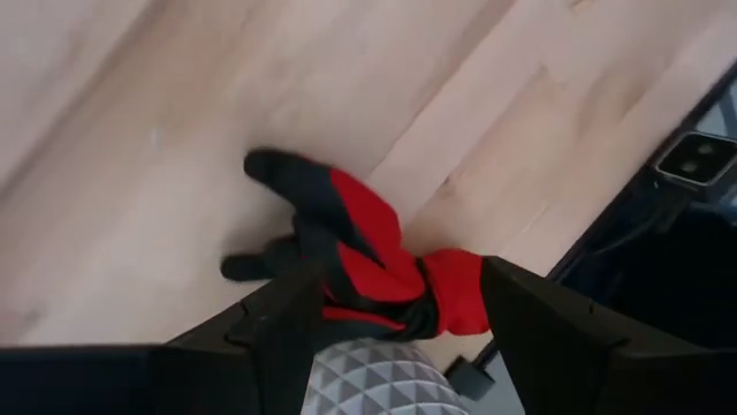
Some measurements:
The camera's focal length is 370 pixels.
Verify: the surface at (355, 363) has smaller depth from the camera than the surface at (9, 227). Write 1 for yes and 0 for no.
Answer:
0
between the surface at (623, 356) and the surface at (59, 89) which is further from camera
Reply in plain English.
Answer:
Looks like the surface at (59, 89).
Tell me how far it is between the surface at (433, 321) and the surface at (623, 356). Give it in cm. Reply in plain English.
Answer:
Looks like 16.2 cm.
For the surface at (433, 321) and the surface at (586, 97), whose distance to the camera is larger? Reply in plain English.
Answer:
Farther: the surface at (586, 97)
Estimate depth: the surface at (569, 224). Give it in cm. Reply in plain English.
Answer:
About 32.0 cm from the camera.
